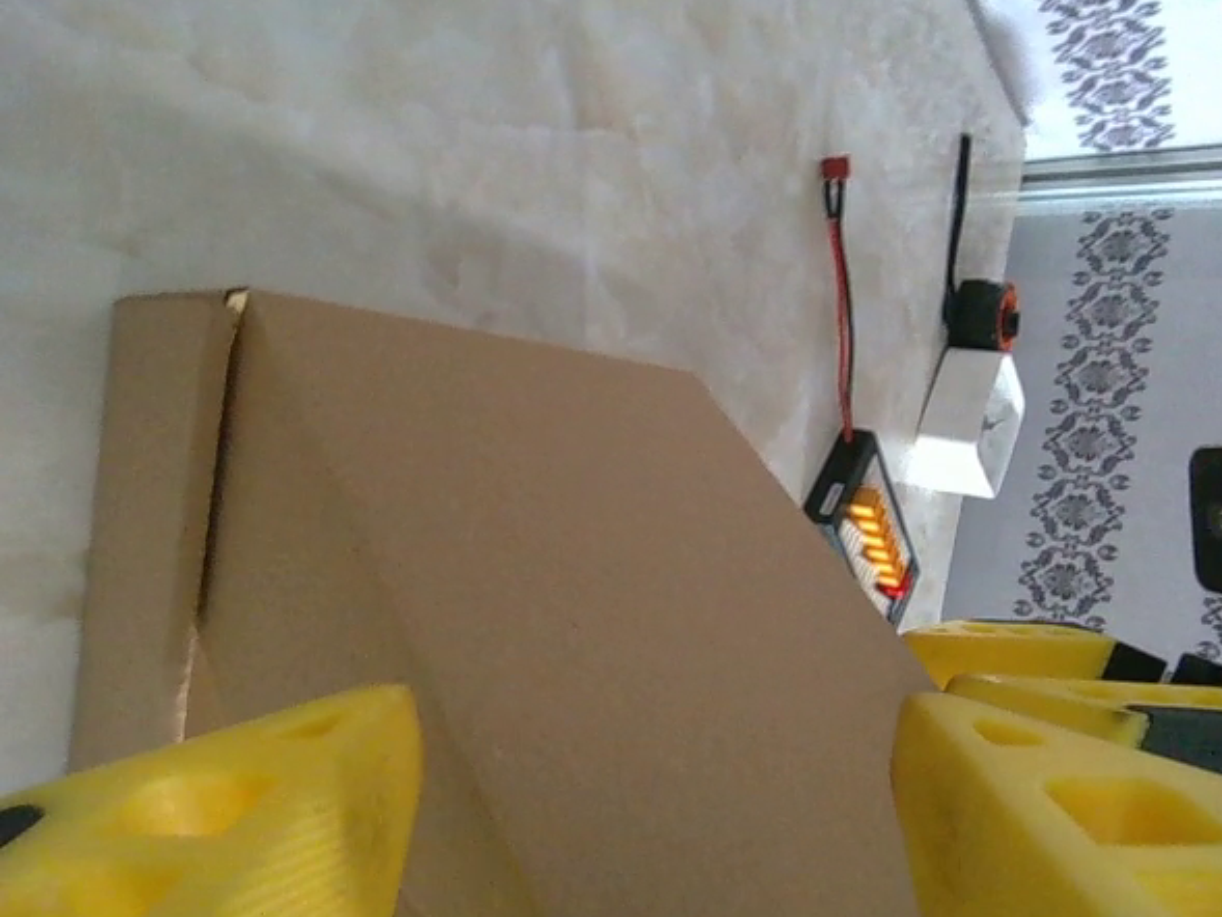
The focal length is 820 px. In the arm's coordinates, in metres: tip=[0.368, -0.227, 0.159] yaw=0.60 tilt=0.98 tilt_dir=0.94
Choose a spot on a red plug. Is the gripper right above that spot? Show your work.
Red plug: at (835, 169)
Where the gripper would land: (402, 631)
Offset right in the image ~ 0.326 m
Offset up in the image ~ 0.109 m
Image right, in the arm's axes = (cos(yaw), sin(yaw)) = (cos(0.60), sin(0.60)) = (0.825, 0.565)
Image up, in the arm's axes = (-sin(yaw), cos(yaw)) = (-0.565, 0.825)
Move = offset right * image right + offset up * image up = 0.326 * (0.825, 0.565) + 0.109 * (-0.565, 0.825) = (0.207, 0.274) m
Goal = tip + move = (0.368, -0.227) + (0.207, 0.274) = (0.575, 0.047) m
Length of the move = sqrt(0.207**2 + 0.274**2) = 0.343 m
Lined up (within 0.02 m)? 0.343 >= 0.02, so no
